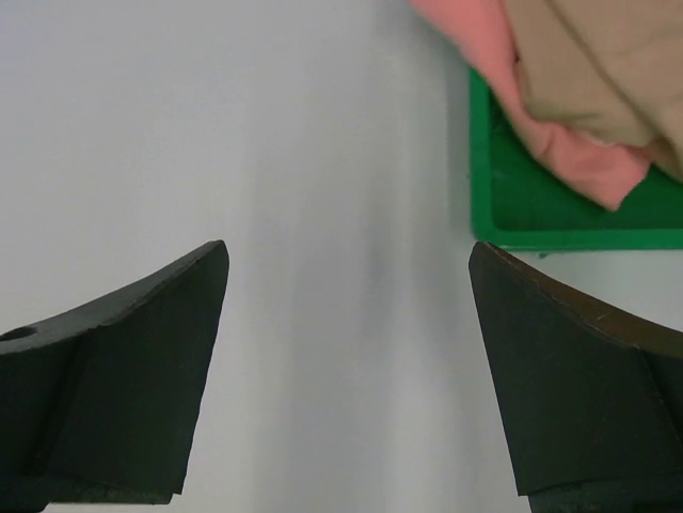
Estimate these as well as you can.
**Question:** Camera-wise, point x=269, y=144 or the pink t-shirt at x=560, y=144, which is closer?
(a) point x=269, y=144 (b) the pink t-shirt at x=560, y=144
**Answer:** b

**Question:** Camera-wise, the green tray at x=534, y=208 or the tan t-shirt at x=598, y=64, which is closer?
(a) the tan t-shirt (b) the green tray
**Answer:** a

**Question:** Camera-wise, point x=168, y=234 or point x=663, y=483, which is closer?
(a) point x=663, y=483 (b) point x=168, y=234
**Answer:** a

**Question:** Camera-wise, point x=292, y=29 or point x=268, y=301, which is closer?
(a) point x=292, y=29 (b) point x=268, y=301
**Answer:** b

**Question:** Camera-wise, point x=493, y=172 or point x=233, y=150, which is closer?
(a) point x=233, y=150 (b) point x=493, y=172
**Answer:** b

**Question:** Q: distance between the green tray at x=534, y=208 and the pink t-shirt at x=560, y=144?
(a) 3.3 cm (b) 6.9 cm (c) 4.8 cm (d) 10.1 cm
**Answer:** c

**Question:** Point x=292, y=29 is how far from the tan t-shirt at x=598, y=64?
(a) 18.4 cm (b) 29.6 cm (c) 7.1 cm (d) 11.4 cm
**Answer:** b

